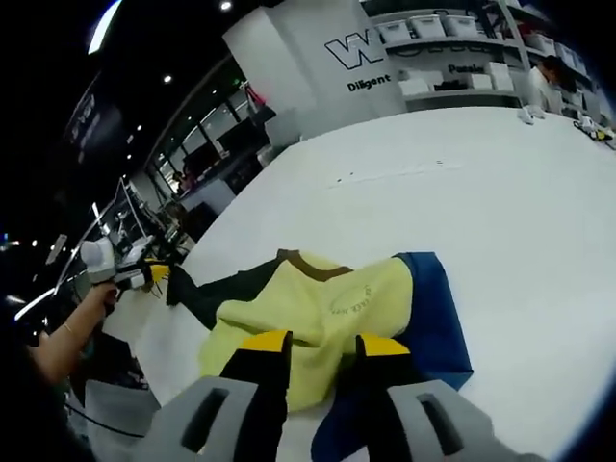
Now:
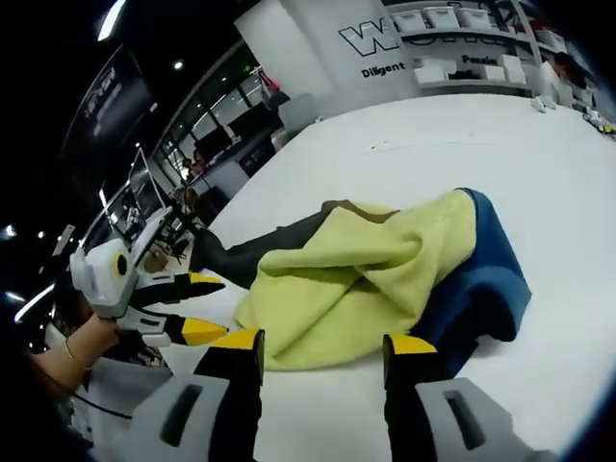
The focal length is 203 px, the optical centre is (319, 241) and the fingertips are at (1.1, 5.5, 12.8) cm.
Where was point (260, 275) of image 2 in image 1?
[218, 323]
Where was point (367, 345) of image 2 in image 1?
[300, 402]
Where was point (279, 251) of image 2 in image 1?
[234, 302]
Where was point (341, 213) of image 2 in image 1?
[287, 268]
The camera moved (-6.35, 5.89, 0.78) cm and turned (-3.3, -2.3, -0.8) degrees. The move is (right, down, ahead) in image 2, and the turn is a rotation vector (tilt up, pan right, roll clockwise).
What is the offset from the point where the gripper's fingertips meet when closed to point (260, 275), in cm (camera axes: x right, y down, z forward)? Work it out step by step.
Match in image 1: (218, 323)
Lens distortion: too large to triangulate
Depth: about 26.1 cm
Right of the camera: about -8.0 cm
Down from the camera: about 4.6 cm
Offset = (right, down, depth) - fingertips = (-8.0, 4.6, 26.1) - (1.1, 5.5, 12.8) = (-9.1, -0.9, 13.3) cm
Between the fingers? no
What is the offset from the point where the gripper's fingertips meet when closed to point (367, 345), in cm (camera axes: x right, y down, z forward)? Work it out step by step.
Match in image 1: (300, 402)
Lens distortion: too large to triangulate
Depth: about 15.0 cm
Right of the camera: about 3.9 cm
Down from the camera: about 8.6 cm
Offset = (right, down, depth) - fingertips = (3.9, 8.6, 15.0) - (1.1, 5.5, 12.8) = (2.8, 3.1, 2.2) cm
Between the fingers? no
